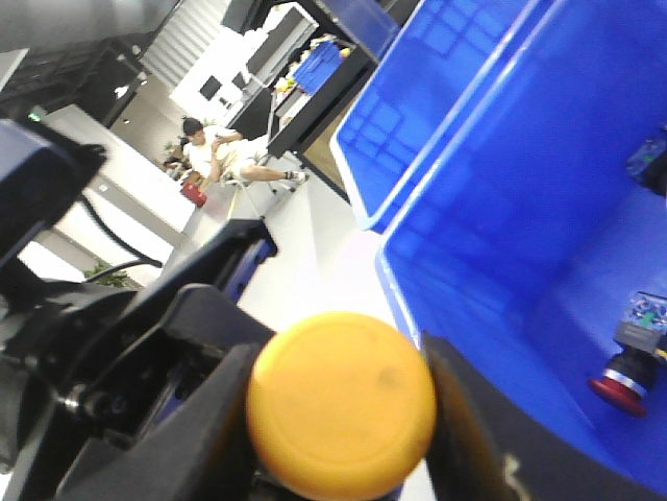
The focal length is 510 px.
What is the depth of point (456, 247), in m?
0.454
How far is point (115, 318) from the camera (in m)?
0.169
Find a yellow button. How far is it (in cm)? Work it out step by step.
Pixel: (341, 394)
Edges: (247, 406), (435, 406)
Span in pixels = 435 − 247 = 188 px
True span ≈ 3.5 cm
Distance from the camera = focal length × true span ÷ span in pixels = 510 × 3.5 ÷ 188 = 9.5 cm
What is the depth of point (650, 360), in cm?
34.3
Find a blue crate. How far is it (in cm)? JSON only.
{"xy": [517, 253], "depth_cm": 46.3}
